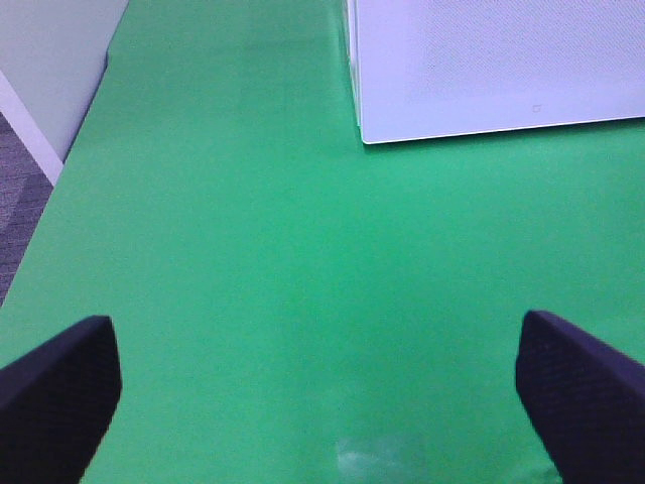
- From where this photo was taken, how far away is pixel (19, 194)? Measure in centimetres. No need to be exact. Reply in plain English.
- About 172 cm.
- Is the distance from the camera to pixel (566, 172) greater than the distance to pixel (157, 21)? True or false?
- False
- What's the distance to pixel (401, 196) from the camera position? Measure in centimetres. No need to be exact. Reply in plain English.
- The camera is 50 cm from pixel (401, 196).
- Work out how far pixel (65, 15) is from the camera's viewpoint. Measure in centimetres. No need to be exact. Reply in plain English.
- Pixel (65, 15) sits about 64 cm away.
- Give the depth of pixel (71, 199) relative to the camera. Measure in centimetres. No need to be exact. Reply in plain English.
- 55 cm, roughly.
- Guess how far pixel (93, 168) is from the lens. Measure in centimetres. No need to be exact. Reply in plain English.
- I'd say 58 cm.
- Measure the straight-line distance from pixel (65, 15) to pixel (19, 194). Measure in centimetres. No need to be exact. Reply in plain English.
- 129 cm or so.
